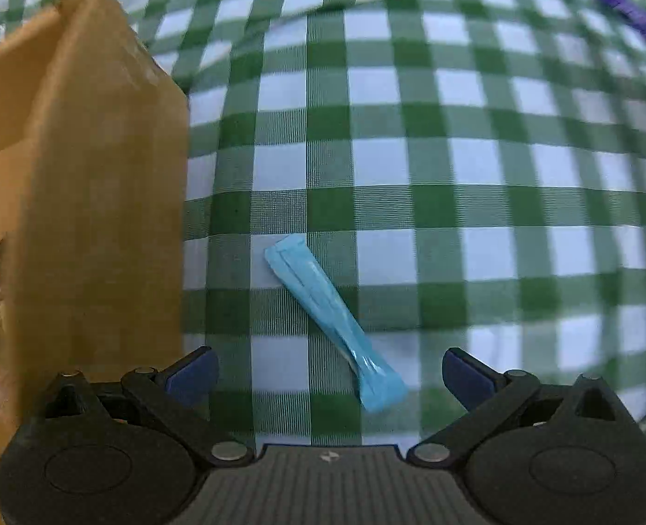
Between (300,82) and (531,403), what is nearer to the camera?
(531,403)

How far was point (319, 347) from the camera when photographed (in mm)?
174

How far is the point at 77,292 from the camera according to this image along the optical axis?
11.3 centimetres

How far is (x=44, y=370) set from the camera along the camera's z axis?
0.286 feet

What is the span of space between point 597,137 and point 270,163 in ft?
0.738

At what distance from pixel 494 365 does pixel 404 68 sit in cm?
18.7

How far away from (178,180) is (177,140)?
0.086ft

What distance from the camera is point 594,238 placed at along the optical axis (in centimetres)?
16.3

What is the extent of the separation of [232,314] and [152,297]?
0.146 ft

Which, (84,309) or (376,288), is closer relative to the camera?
(84,309)

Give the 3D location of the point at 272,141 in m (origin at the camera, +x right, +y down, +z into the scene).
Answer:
(-0.030, -0.072, 0.196)

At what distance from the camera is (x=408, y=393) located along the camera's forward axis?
16.3cm

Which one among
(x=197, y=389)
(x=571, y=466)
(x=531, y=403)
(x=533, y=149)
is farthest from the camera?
(x=533, y=149)

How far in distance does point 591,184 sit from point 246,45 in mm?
256

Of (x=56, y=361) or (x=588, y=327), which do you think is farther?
(x=588, y=327)

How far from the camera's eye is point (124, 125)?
0.467ft

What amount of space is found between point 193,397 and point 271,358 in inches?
2.75

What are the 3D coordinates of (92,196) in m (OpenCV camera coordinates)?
(-0.100, -0.029, 0.124)

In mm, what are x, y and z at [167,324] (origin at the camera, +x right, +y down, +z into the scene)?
(-86, 34, 176)

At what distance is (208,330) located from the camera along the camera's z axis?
0.597 ft

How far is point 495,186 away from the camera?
0.581 ft

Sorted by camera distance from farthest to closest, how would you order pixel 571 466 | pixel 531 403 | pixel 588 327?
pixel 588 327, pixel 531 403, pixel 571 466

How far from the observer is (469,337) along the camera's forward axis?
0.165 metres
